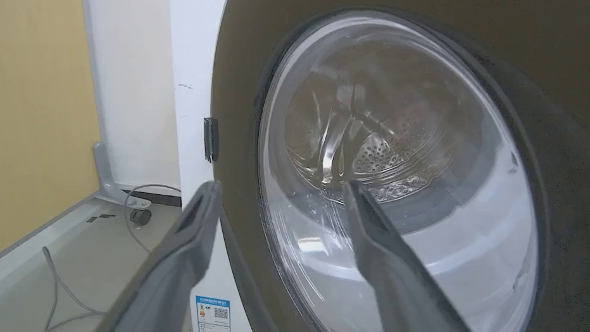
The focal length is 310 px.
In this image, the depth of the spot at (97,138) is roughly 1.022 m.
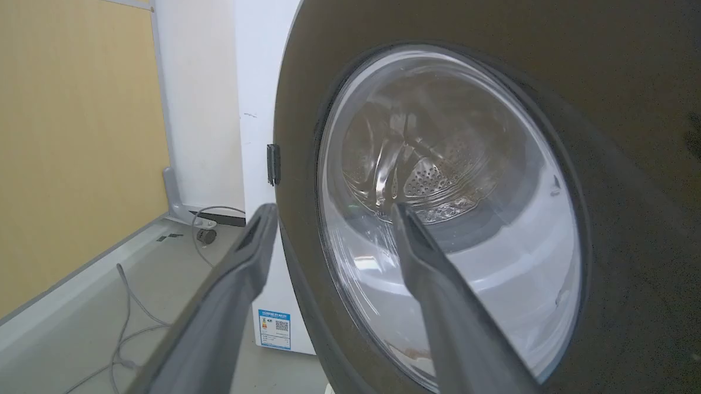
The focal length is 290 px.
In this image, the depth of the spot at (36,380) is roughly 0.539 m.
